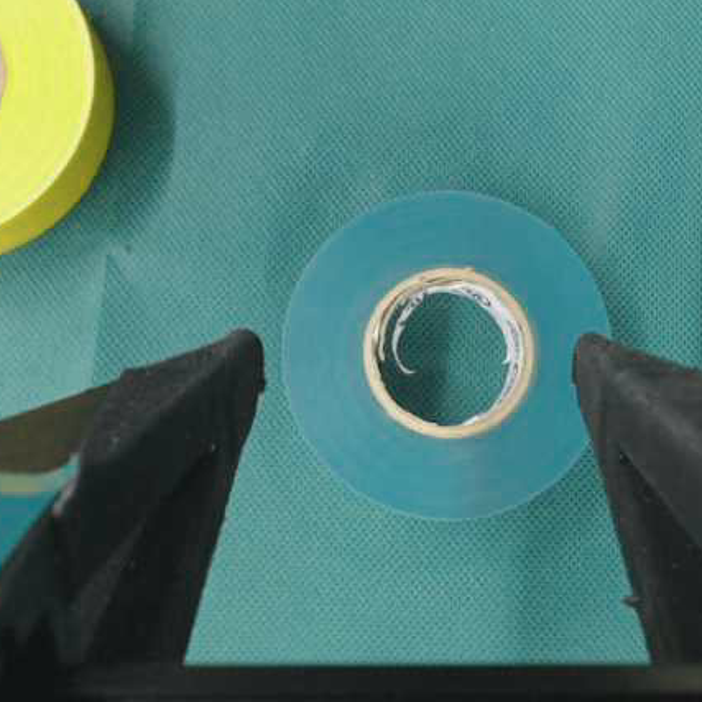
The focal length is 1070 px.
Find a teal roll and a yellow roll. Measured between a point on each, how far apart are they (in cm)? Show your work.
Teal roll: at (446, 457), depth: about 22.7 cm
Yellow roll: at (7, 94), depth: about 22.8 cm
Difference in the image plane: about 12.2 cm
Depth difference = 22.8 - 22.7 = 0.1 cm
Distance = sqrt(difference in the image plane^2 + depth difference^2) = sqrt(12.2^2 + 0.1^2) = 12.2 cm
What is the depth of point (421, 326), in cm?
24.5
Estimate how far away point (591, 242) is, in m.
0.253
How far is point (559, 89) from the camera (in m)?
0.257
